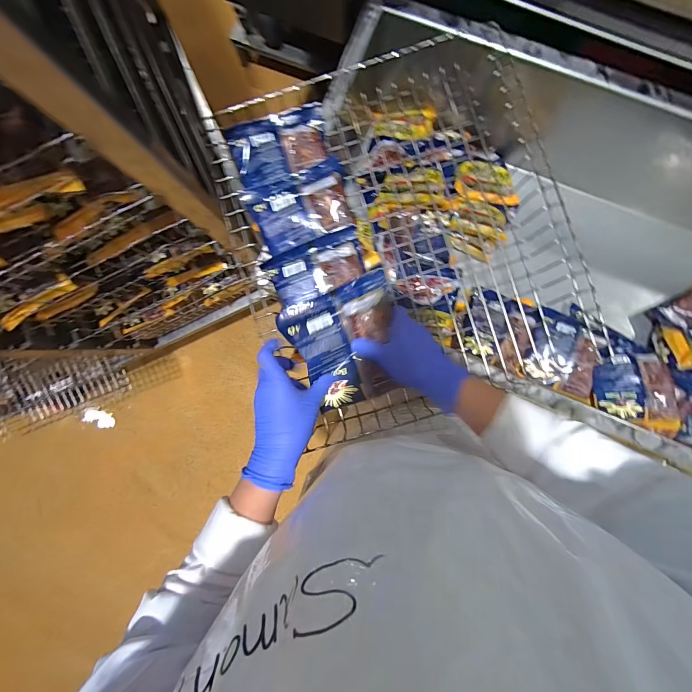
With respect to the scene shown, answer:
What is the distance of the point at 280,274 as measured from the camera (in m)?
0.451

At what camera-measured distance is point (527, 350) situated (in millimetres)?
623

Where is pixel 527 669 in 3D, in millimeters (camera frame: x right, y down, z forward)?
(55, 98, 96)

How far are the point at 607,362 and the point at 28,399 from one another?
1586mm

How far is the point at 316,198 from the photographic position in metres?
0.447

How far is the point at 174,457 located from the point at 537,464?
1.455 meters

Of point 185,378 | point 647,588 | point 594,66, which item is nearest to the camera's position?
point 647,588

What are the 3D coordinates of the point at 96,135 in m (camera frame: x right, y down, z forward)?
(-0.233, -0.197, 0.297)

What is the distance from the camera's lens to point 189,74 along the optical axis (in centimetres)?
108.5

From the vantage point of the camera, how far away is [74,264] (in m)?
0.572

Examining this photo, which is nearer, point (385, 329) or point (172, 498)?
point (385, 329)

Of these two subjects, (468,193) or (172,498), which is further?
(172,498)

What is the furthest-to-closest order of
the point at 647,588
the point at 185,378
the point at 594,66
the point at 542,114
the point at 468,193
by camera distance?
1. the point at 185,378
2. the point at 542,114
3. the point at 468,193
4. the point at 594,66
5. the point at 647,588

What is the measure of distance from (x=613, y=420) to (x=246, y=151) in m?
0.681

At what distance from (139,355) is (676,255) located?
1.500 metres

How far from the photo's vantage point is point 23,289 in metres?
0.548

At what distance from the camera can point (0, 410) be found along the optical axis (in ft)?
3.075

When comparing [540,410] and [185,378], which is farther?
[185,378]

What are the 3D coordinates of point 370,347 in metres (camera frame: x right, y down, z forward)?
(0.029, 0.002, 0.382)

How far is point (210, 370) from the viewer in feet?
4.305

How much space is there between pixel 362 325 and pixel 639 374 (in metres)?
0.581

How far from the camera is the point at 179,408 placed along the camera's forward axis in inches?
52.09

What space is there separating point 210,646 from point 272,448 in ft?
0.541
